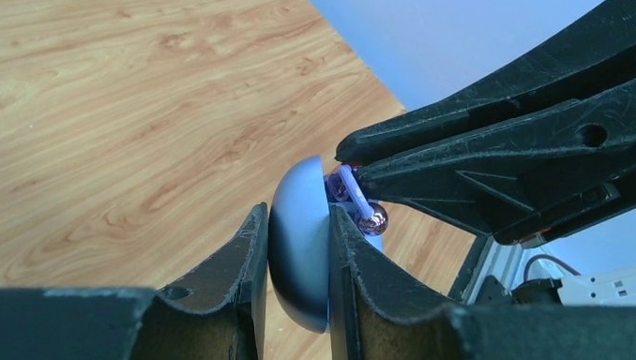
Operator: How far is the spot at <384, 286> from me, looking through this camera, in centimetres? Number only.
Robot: 8.1
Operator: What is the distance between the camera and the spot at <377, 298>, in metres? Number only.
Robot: 0.072
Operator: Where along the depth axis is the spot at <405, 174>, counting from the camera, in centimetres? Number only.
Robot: 14.4
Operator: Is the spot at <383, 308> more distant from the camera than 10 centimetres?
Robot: No
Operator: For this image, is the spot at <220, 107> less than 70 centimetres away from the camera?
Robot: Yes
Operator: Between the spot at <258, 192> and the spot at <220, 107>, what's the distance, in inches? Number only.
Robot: 5.4
